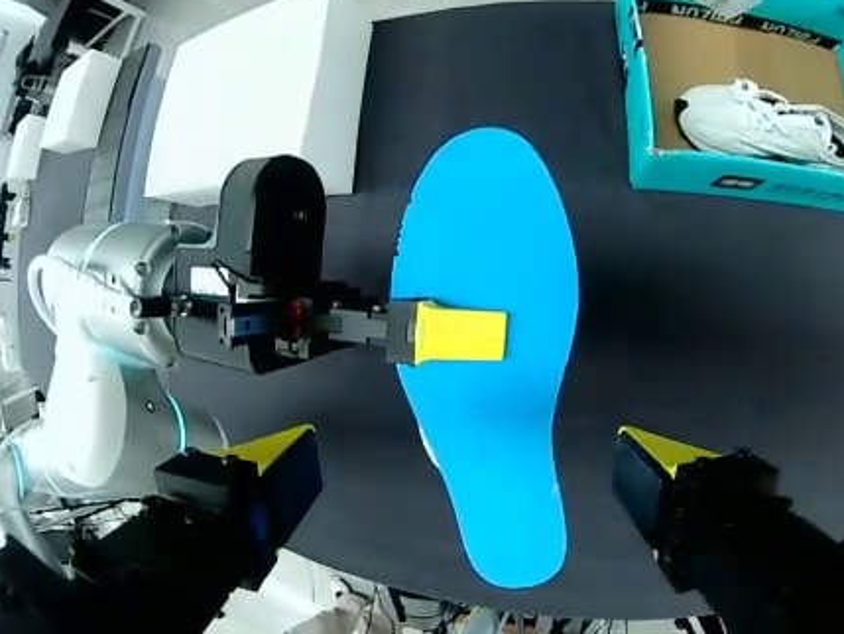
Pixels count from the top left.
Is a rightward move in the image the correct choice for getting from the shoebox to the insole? no
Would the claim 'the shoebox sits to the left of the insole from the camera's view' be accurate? no
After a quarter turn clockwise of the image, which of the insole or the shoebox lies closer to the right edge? the shoebox
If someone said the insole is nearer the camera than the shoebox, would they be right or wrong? right
